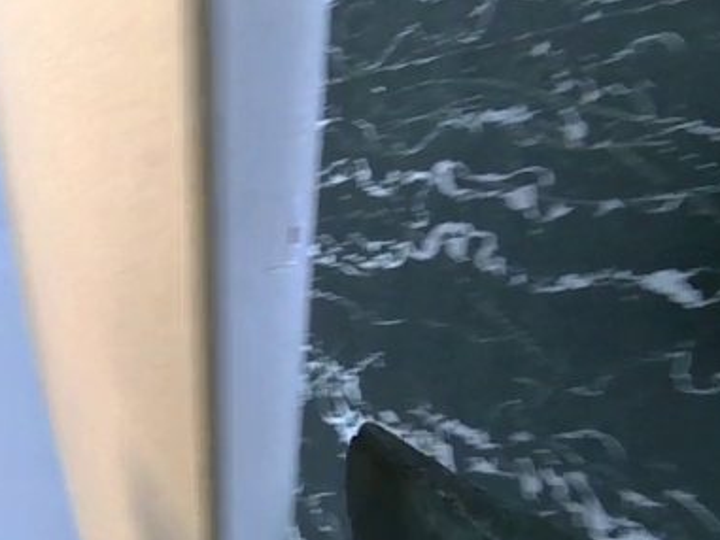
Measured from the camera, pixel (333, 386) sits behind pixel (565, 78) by 20.1 cm.
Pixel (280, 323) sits 72.9 cm from the camera.
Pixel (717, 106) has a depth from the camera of 39.2 cm.
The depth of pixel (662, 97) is 41.6 cm.
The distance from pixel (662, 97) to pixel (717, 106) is 2.9 cm.
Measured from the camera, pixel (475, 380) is 51.9 cm away.
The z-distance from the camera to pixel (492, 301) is 50.9 cm.
